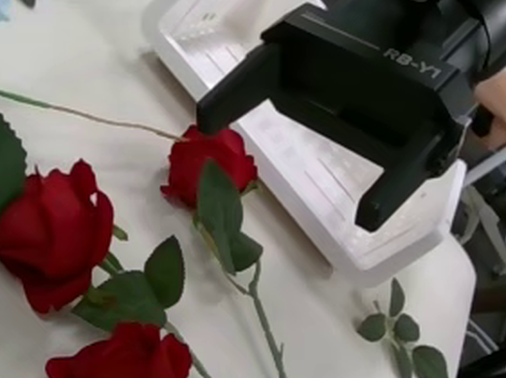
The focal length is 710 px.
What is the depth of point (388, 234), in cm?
81.4
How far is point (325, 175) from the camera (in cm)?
85.3
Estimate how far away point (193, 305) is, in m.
0.558
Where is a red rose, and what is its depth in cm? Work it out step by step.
Position in the image: (54, 238)
Edges: (6, 266), (110, 201)
Apparent span = sqrt((110 - 6)^2 + (266 - 201)^2) = 123 px
Real span ≈ 7.9 cm
Depth = focal length * real span / apparent span = 710 * 7.9 / 123 = 45.6 cm
